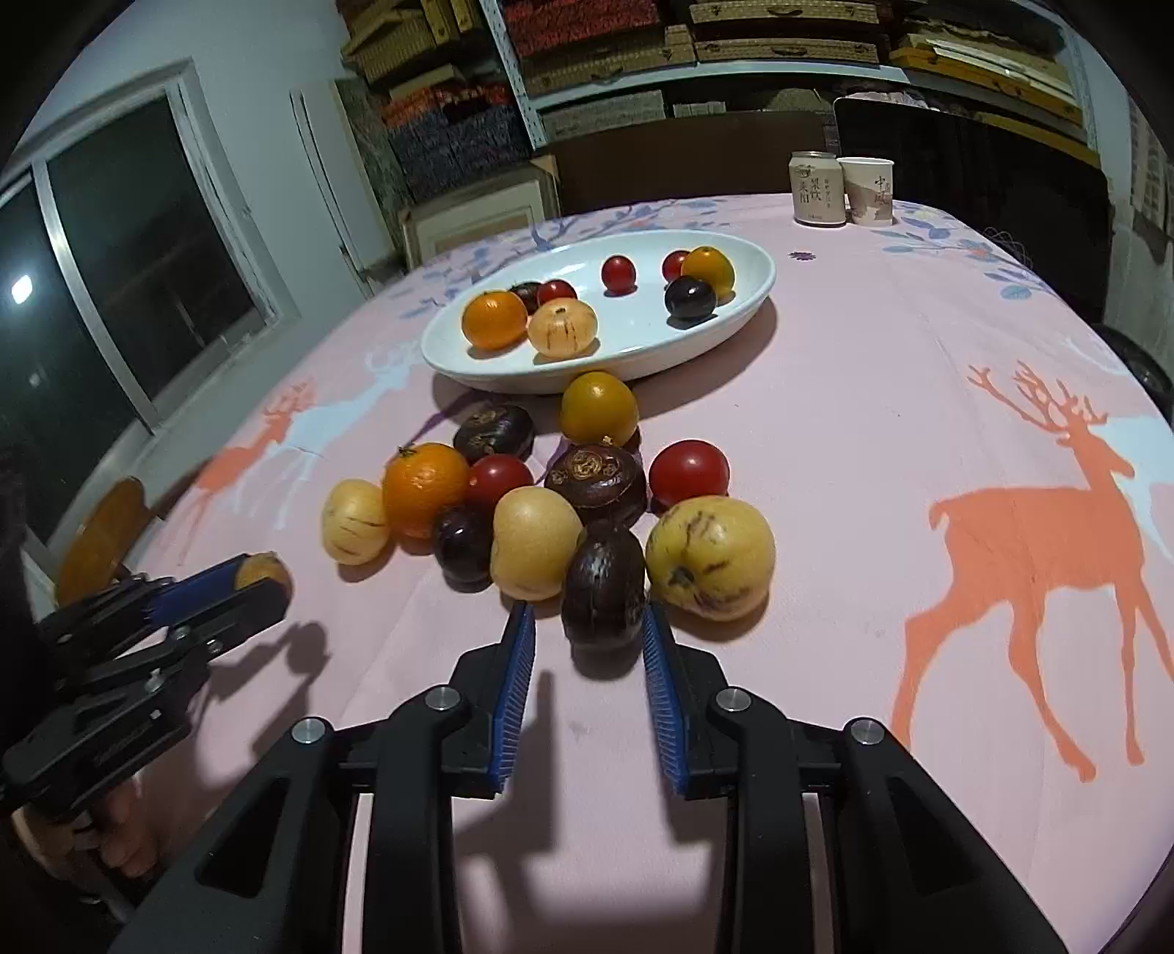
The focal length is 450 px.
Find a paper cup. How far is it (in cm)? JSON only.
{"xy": [866, 177], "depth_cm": 33.9}
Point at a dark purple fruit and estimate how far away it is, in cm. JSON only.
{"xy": [690, 299], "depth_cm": 25.3}
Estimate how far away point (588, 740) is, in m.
0.127
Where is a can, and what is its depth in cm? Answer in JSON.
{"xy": [817, 177], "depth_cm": 35.9}
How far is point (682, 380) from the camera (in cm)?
24.3
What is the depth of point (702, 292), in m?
0.252
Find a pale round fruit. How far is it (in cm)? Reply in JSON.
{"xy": [711, 551], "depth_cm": 12.4}
